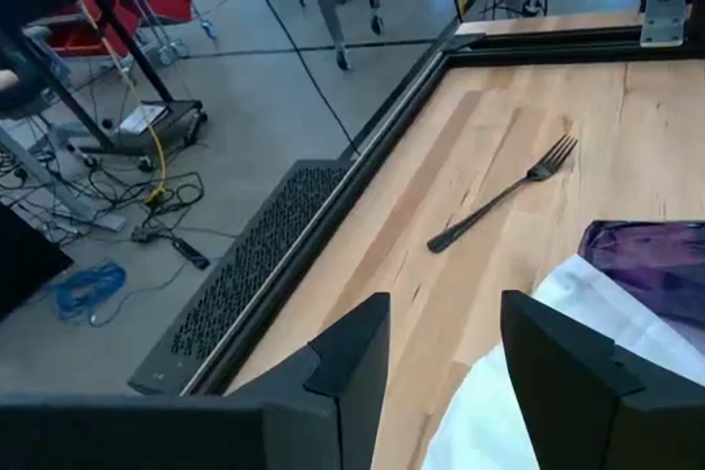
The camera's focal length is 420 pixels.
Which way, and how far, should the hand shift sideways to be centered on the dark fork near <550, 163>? 147 mm to the right, more or less.
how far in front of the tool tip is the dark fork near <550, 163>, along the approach 380 mm along the approach axis.
